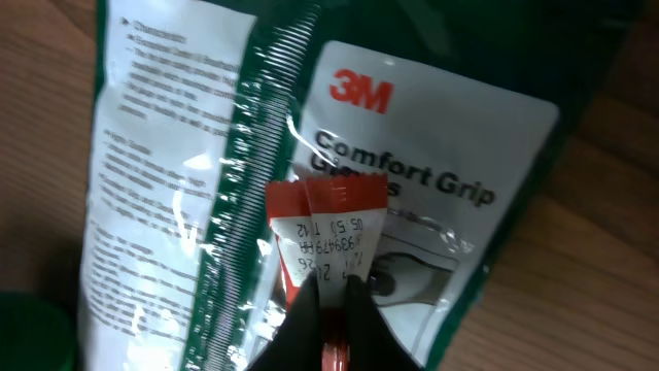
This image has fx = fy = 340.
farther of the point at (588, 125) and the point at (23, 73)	The point at (23, 73)
